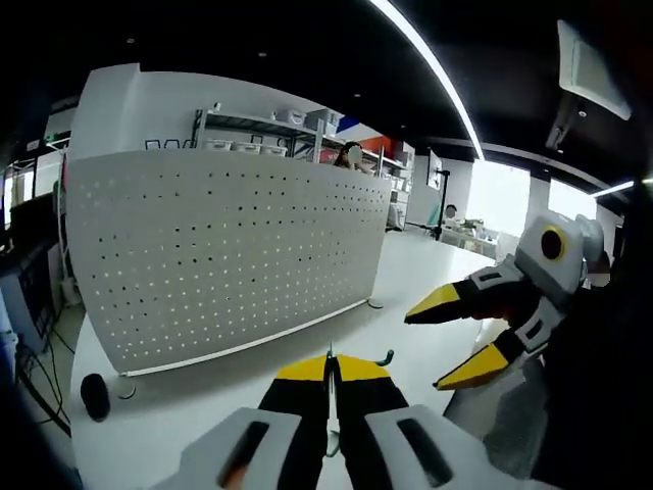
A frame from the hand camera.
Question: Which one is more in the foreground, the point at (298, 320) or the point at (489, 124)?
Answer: The point at (298, 320).

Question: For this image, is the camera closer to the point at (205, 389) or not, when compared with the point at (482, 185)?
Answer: Yes.

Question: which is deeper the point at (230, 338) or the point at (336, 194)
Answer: The point at (336, 194).

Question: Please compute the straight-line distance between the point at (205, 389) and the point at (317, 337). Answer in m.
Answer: 0.275 m.

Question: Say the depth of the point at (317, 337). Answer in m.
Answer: 0.470 m.

